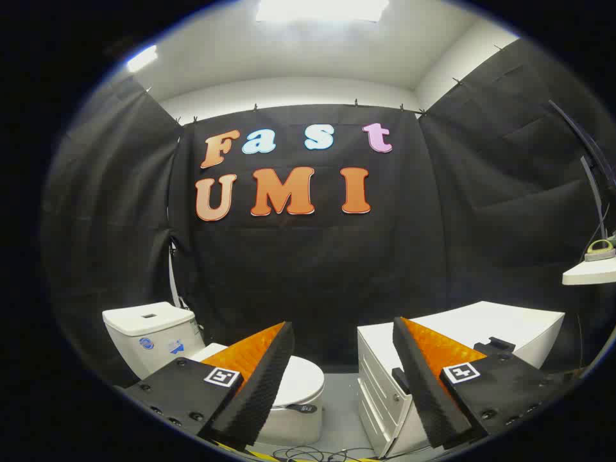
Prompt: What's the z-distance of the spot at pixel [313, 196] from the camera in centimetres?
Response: Around 124 cm.

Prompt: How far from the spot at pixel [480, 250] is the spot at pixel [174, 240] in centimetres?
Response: About 202 cm.

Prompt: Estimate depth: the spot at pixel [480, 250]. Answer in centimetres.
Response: 87 cm from the camera.

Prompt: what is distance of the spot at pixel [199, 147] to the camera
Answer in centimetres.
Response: Approximately 140 cm.

